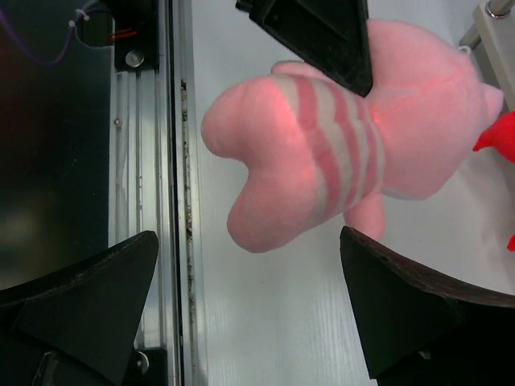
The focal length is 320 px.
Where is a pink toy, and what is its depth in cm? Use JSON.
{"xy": [320, 148], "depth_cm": 15.3}
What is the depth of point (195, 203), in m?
0.44
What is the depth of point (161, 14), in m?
0.50
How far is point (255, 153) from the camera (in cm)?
16.1
